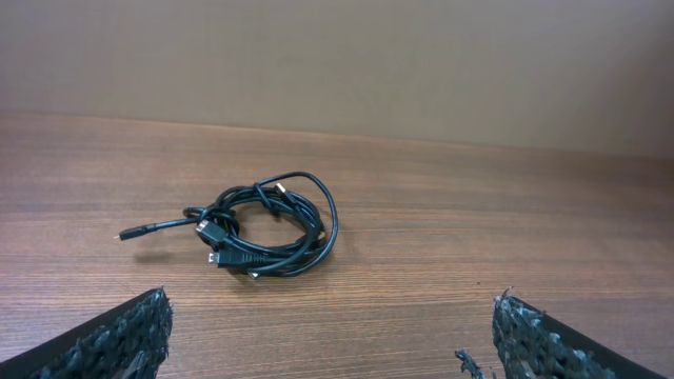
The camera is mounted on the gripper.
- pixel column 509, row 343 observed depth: 89 millimeters.
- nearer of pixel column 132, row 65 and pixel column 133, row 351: Pixel column 133, row 351.
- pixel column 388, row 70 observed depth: 590 millimeters.
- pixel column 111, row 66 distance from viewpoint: 518 millimeters.
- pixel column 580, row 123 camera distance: 716 millimeters.
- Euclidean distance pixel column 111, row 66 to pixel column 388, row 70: 441 millimeters.
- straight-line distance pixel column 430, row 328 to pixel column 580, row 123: 660 millimeters.
